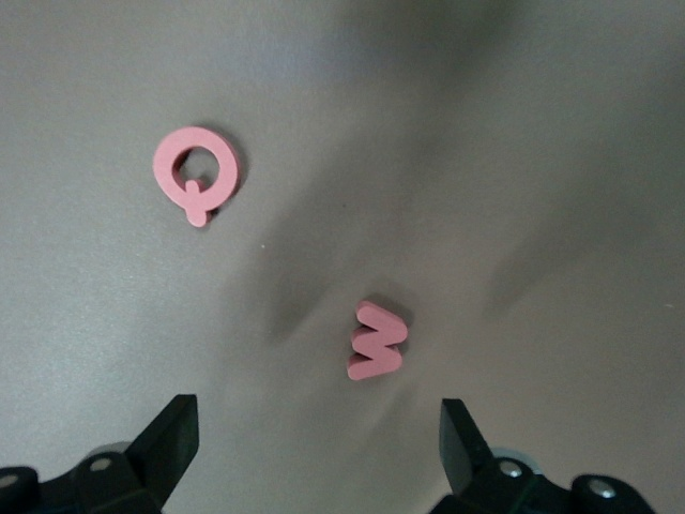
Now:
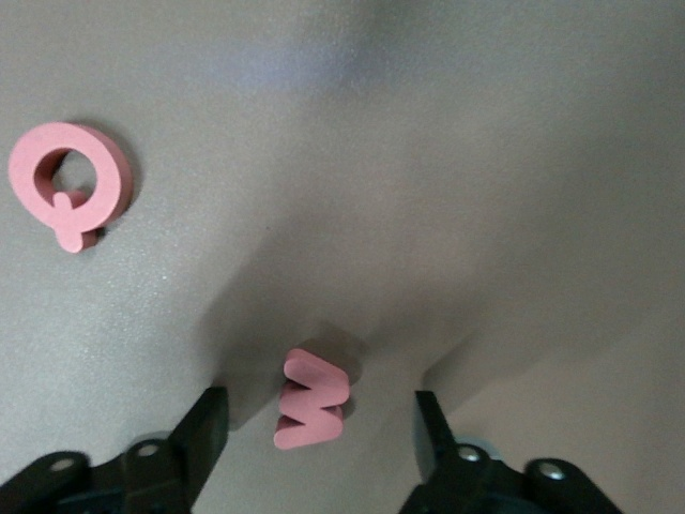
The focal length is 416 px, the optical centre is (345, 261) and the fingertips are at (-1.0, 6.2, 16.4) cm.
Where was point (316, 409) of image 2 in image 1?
[381, 347]
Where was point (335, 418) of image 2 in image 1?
[396, 353]
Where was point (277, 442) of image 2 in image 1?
[350, 375]
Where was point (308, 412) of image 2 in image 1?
[375, 349]
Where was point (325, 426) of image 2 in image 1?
[388, 360]
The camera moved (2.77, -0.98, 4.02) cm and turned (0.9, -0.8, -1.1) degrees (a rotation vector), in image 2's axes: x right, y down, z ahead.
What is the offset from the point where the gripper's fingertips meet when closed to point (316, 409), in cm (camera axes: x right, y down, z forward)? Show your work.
In image 1: (381, 347)
Lens distortion: small
With the camera's turn undone = (381, 347) rotated by (-0.9, 0.8, 1.1) degrees = (385, 355)
Disparity in x = 385 − 316 = 69 px
Pixels from centre = 385 − 345 = 40 px
Depth = (focal length × move right − pixels from centre × move ahead) / disparity = (416 × 2.77 − 40 × 4.02) / 69 = (1152.32 − 160.8) / 69 = 991.52 / 69 = 14.4 cm
Right of the camera = (x − centre x) × depth / focal length = (316 − 345) × 14.4 / 416 = -1.0 cm
Down from the camera = (y − centre y) × depth / focal length = (409 − 261) × 14.4 / 416 = 5.1 cm
From the fingertips = (right, down, depth) − fingertips = (-1.0, 5.1, 14.4) − (-1.0, 6.2, 16.4) = (0.0, -1.1, -2.0) cm
Between the fingers? maybe
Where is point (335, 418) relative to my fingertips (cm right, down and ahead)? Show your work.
In image 1: (396, 353)
Lens distortion: small
With the camera's turn undone = (396, 353) rotated by (-0.9, 0.8, 1.1) degrees = (400, 361)
Disparity in x = 400 − 335 = 65 px
Pixels from centre = 400 − 345 = 55 px
Depth = (focal length × move right − pixels from centre × move ahead) / disparity = (416 × 2.77 − 55 × 4.02) / 65 = (1152.32 − 221.1) / 65 = 931.22 / 65 = 14.3 cm
Right of the camera = (x − centre x) × depth / focal length = (335 − 345) × 14.3 / 416 = -0.3 cm
Down from the camera = (y − centre y) × depth / focal length = (418 − 261) × 14.3 / 416 = 5.4 cm
From the fingertips = (right, down, depth) − fingertips = (-0.3, 5.4, 14.3) − (-1.0, 6.2, 16.4) = (0.7, -0.8, -2.1) cm
Between the fingers? yes
